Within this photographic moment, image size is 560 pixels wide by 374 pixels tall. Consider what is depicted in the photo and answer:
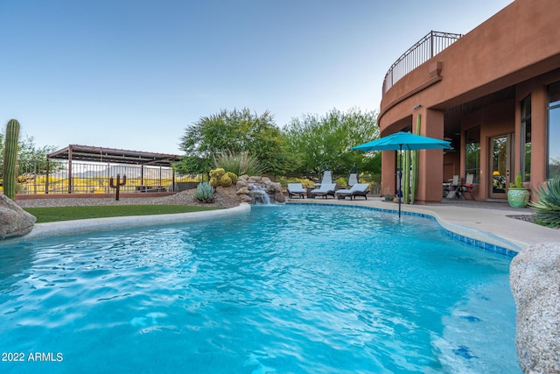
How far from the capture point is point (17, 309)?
7.21 feet

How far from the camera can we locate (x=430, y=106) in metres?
9.27

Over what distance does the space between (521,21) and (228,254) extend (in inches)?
326

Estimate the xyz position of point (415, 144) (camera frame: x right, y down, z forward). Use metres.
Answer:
(3.68, -1.14, 7.46)

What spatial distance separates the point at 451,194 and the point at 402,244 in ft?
28.7

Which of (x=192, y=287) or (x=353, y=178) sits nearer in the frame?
(x=192, y=287)

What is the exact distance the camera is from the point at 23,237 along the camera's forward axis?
4340 millimetres

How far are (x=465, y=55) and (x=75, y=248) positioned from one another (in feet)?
33.8

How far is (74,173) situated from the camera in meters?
11.7

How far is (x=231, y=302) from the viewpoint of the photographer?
2.40 meters

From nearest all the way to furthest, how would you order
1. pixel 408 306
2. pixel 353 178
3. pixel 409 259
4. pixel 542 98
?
pixel 408 306
pixel 409 259
pixel 542 98
pixel 353 178

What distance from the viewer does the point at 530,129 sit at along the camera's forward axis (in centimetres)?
802

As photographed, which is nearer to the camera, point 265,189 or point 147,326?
point 147,326

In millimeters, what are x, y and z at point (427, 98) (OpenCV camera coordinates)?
(5039, -3020, 9367)

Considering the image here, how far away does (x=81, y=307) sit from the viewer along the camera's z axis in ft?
7.41

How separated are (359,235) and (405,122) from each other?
27.4ft

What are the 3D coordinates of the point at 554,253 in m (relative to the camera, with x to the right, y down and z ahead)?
(1.59, 0.39, 1.59)

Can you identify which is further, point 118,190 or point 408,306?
point 118,190

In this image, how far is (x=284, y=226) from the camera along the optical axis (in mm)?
6363

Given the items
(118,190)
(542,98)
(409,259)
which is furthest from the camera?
(118,190)

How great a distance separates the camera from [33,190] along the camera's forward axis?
33.5ft

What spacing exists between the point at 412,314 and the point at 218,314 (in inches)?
61.8

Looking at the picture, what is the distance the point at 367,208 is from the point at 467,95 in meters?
4.59
